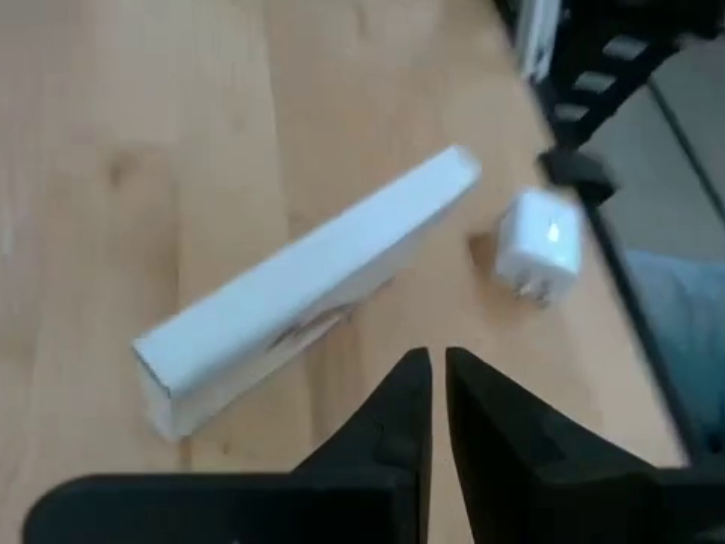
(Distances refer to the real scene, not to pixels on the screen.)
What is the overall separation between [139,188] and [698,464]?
11.78 inches

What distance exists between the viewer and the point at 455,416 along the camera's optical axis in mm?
93

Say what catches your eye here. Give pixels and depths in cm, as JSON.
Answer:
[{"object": "box", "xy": [307, 269], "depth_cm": 13.2}]

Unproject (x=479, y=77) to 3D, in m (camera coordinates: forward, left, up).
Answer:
(0.339, -0.082, 0.136)

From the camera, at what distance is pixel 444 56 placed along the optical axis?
0.338 m

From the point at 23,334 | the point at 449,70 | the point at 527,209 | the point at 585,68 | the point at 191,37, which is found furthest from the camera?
the point at 585,68

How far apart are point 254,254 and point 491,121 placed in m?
0.188

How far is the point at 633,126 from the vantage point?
1920mm

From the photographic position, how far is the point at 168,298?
20.1cm

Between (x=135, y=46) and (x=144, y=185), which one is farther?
(x=135, y=46)

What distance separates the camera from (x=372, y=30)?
328 mm

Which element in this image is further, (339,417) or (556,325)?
(556,325)

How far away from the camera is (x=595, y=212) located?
30.6 cm

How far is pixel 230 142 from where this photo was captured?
0.249 meters

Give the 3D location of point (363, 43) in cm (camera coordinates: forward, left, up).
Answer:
(31.9, -0.1, 14.9)

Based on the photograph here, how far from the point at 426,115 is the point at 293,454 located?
0.701ft

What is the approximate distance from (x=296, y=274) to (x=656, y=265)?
2.008 ft

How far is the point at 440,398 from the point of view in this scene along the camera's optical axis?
213 mm
